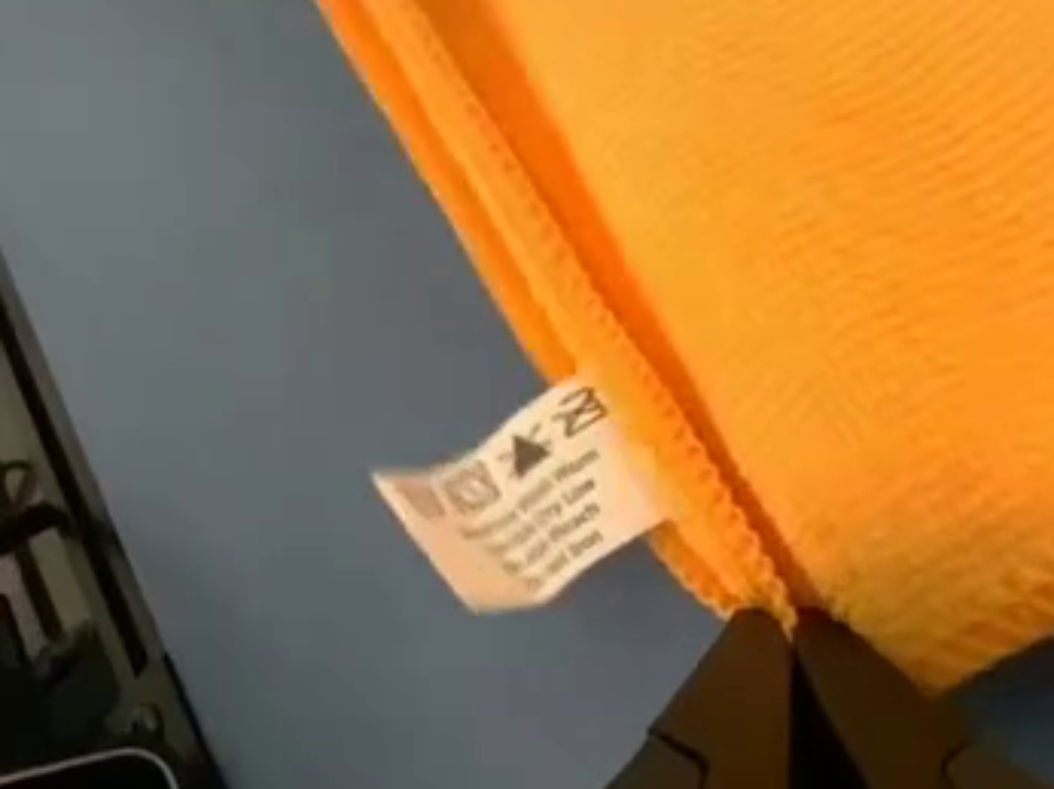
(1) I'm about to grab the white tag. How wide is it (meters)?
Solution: 0.020 m
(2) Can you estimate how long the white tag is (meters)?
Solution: 0.028 m
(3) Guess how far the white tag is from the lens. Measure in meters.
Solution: 0.119 m
